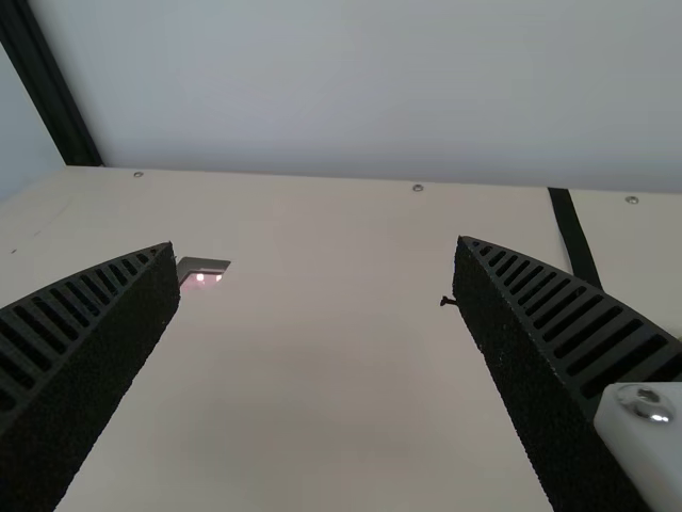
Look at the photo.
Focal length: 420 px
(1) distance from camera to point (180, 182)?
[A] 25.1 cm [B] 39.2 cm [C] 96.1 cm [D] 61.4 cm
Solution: D
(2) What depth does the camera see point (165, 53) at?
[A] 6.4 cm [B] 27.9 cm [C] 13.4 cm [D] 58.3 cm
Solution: D
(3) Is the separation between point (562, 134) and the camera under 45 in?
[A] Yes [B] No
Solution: A
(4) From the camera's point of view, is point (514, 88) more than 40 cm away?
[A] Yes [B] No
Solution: A
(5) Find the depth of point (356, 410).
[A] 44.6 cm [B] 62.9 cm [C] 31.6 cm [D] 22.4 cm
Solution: C
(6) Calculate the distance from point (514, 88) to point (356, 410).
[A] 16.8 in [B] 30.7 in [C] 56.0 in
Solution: A
